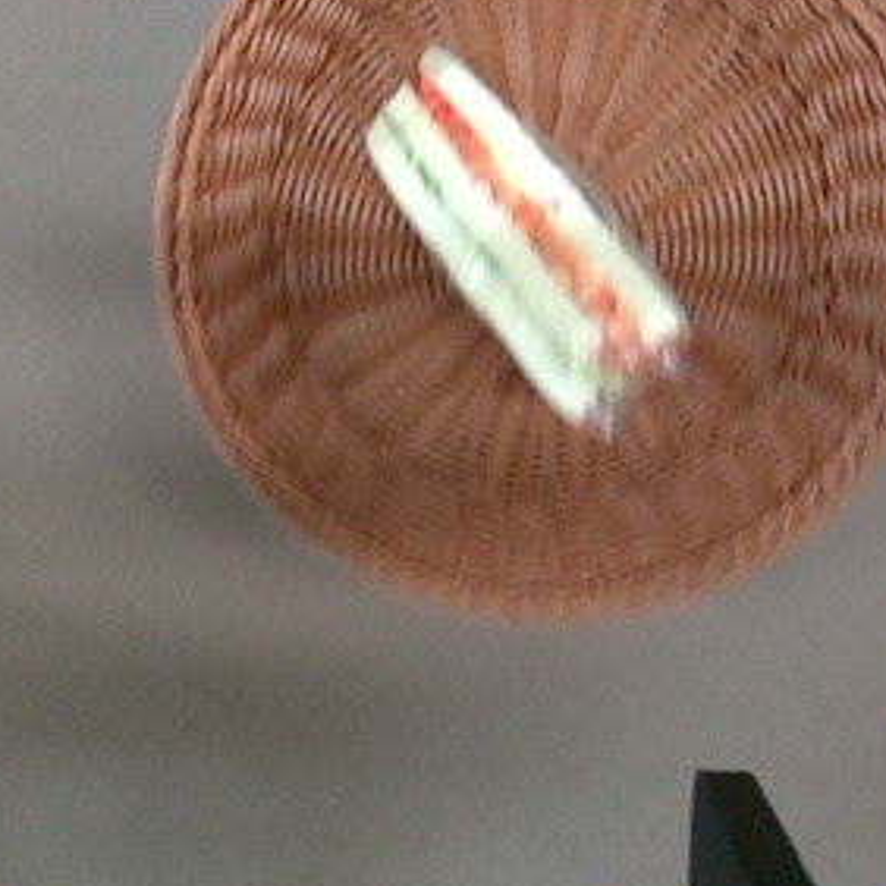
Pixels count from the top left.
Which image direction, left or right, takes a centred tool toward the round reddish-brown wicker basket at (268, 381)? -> left
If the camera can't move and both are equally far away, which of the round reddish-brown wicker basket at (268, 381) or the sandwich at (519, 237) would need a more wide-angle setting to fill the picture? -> the round reddish-brown wicker basket
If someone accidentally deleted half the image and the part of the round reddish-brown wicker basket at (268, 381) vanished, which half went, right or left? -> left
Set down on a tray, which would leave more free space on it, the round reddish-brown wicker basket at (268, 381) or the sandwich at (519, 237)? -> the sandwich
